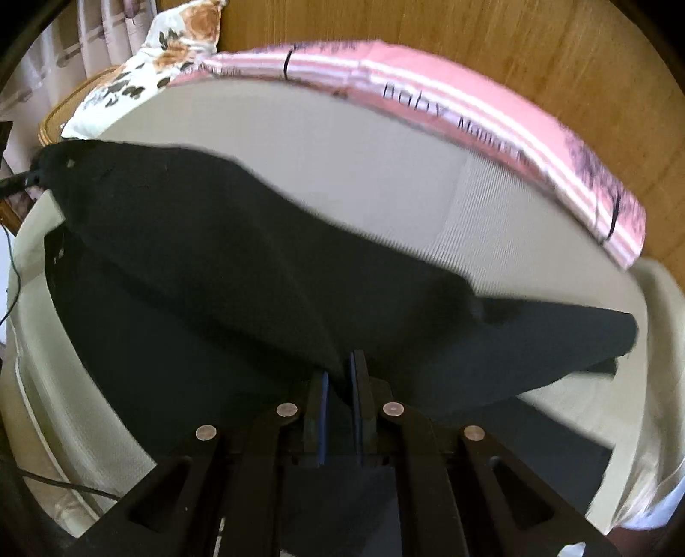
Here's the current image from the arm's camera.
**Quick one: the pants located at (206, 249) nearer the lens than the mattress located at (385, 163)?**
yep

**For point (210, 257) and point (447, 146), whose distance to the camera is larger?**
point (447, 146)

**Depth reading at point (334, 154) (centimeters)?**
27.6 cm

